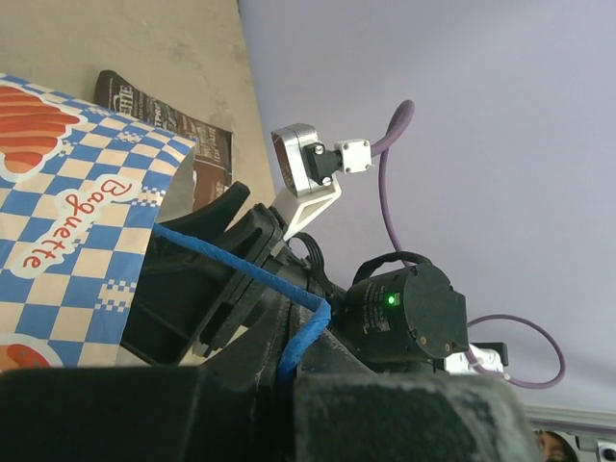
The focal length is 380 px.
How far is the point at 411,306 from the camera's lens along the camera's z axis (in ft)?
0.693

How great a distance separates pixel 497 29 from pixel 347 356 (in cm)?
79.0

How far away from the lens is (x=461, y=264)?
0.802 metres

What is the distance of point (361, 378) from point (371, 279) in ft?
0.710

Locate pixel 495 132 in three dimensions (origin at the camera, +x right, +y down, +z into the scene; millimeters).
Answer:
(351, -196, 716)

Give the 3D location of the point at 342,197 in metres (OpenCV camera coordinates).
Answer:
(0.068, -0.085, 0.874)

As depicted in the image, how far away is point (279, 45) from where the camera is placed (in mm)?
844

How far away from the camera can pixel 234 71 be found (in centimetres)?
78.3

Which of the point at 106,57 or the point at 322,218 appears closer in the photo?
the point at 106,57

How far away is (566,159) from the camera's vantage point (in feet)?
2.227

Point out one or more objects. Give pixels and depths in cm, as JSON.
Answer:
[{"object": "brown packet", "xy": [207, 144], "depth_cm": 64.8}]

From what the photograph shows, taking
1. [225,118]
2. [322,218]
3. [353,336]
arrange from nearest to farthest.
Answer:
[353,336] → [225,118] → [322,218]

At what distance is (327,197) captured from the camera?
23.6 centimetres

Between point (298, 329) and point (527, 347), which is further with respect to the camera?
point (527, 347)

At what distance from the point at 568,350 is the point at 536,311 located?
3.98 inches

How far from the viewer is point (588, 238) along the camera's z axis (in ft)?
2.279

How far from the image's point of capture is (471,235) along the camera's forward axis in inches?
30.68

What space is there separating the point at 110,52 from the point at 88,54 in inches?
1.46
